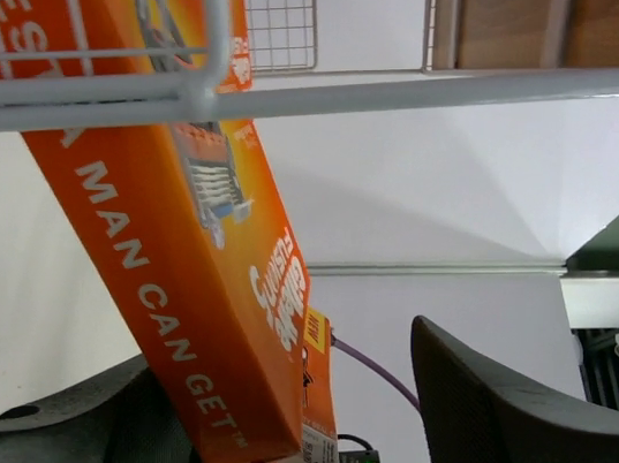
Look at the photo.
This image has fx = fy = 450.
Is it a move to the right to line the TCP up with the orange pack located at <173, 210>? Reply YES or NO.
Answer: NO.
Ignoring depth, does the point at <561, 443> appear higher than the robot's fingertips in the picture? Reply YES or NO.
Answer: NO.
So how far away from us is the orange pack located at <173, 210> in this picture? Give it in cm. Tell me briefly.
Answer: About 8.1 centimetres.
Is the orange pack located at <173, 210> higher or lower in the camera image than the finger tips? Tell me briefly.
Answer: The orange pack located at <173, 210> is higher in the camera image.
